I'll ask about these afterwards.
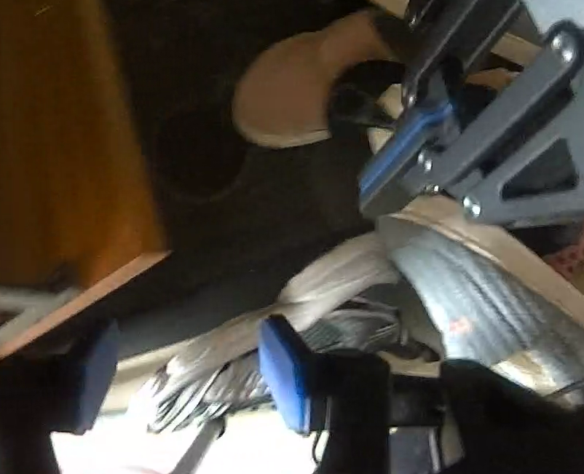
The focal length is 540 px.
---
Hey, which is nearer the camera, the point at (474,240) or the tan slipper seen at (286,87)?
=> point at (474,240)
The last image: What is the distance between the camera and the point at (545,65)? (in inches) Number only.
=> 4
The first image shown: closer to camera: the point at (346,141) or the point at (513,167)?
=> point at (513,167)
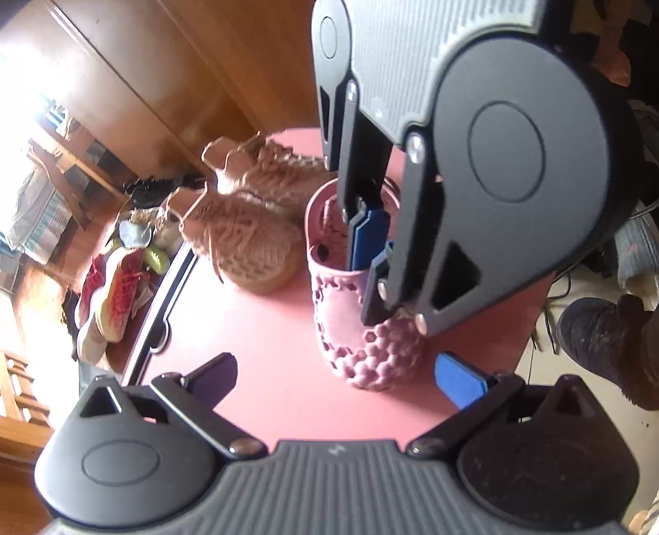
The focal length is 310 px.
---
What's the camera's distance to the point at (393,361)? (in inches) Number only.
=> 6
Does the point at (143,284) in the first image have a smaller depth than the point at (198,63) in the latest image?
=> No.
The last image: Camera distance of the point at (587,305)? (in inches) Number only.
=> 13
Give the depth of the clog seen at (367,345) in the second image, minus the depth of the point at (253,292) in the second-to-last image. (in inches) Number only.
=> -13
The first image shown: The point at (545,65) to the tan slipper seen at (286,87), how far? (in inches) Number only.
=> 16
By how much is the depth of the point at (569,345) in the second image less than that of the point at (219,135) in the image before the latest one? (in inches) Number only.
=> 8
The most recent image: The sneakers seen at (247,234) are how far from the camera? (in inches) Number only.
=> 10
